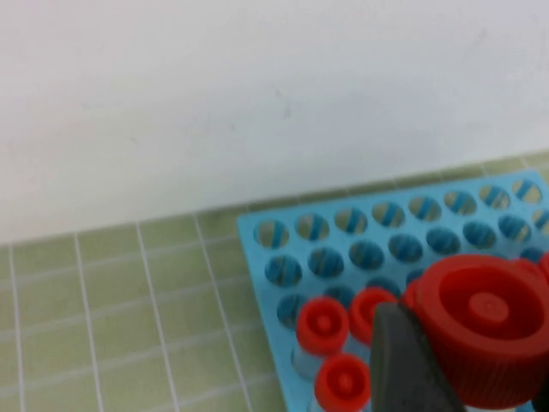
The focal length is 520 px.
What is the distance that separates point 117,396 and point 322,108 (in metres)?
0.25

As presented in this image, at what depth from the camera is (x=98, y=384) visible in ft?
1.20

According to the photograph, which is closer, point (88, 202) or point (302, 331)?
point (302, 331)

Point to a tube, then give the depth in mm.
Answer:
[485,336], 109 mm

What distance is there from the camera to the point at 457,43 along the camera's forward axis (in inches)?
15.17

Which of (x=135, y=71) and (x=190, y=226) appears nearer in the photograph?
(x=135, y=71)

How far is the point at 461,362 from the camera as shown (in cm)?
10.1

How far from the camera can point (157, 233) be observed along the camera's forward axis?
447 millimetres

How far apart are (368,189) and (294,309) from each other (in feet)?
0.54

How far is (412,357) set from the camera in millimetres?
87

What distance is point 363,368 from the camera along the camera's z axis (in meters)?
0.28

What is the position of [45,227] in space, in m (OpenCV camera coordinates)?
(-0.186, 0.012, 0.423)

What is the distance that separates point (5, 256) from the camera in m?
0.42

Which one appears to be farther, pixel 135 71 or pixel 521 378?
pixel 135 71

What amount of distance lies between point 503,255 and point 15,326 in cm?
36.6

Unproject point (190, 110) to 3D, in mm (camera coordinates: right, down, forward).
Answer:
(-60, -71, 365)

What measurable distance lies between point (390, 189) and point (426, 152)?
0.153 feet

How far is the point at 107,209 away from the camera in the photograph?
42.5 centimetres
